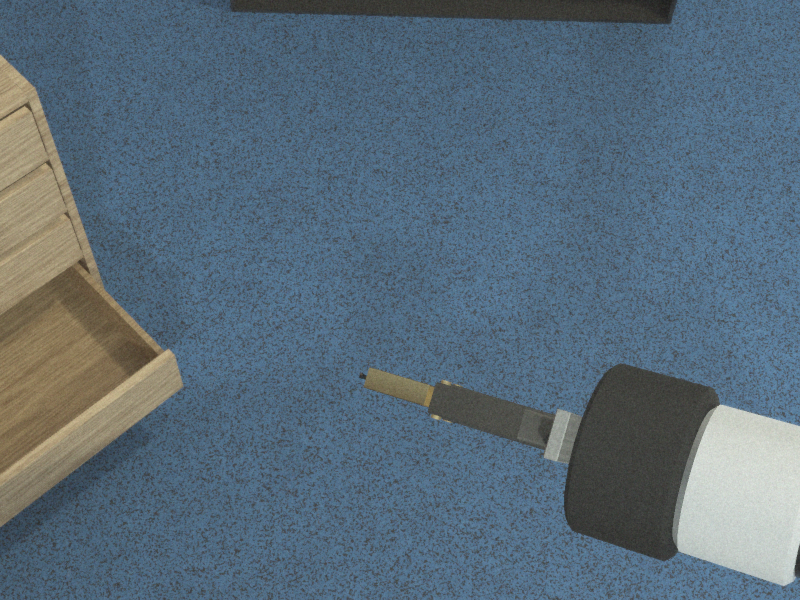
**What's the depth of the spot at pixel (283, 447) in this frame?
A. 1.59 metres B. 3.43 metres**
A

**What distance separates the spot at pixel (310, 290) from the camera?
A. 1.71 metres B. 3.68 metres**
A

**Pick the farther one: the spot at pixel (770, 522) or the spot at pixel (40, 579).
A. the spot at pixel (770, 522) B. the spot at pixel (40, 579)**
B

